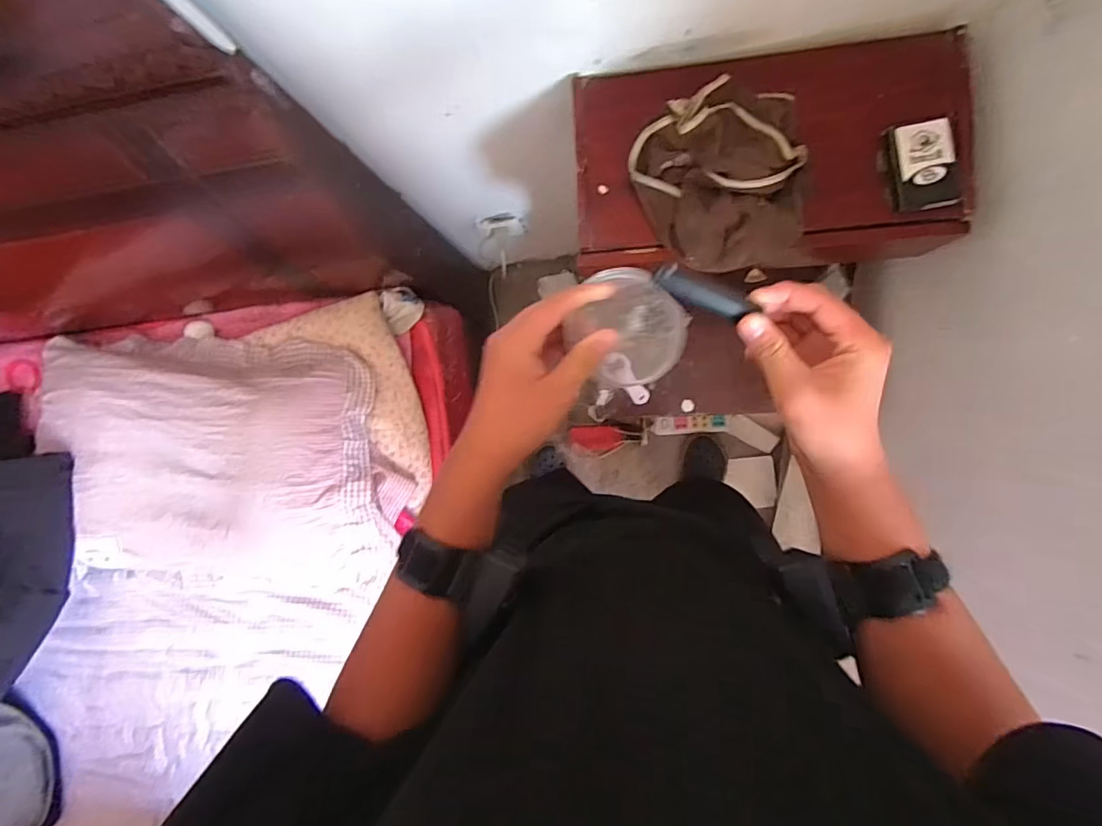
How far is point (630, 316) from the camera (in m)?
0.367
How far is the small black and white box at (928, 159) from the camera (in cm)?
54.4
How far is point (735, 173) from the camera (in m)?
0.524
